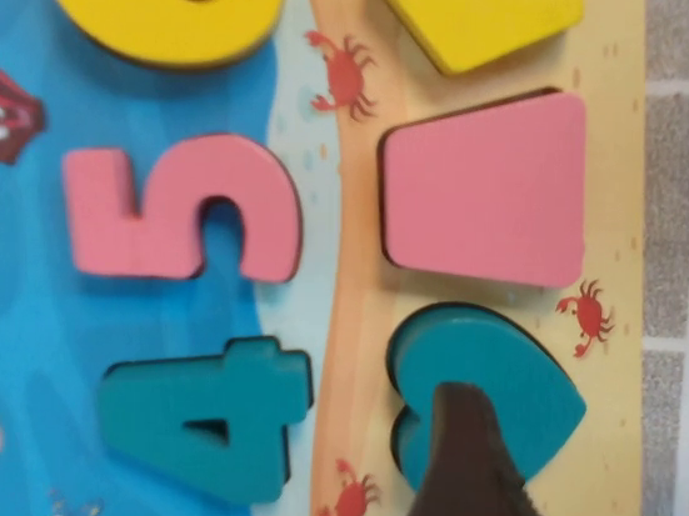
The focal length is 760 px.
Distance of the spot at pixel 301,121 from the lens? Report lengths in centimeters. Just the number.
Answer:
13.2
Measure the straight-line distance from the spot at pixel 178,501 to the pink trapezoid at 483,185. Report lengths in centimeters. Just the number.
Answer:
8.1
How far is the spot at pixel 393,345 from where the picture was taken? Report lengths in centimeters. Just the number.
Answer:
13.8
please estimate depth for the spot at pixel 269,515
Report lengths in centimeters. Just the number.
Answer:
14.4
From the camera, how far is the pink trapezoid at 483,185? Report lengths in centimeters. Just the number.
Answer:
12.7
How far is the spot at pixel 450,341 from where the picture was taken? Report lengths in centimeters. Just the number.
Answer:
13.3
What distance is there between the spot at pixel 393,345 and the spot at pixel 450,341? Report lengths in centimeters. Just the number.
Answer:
1.1
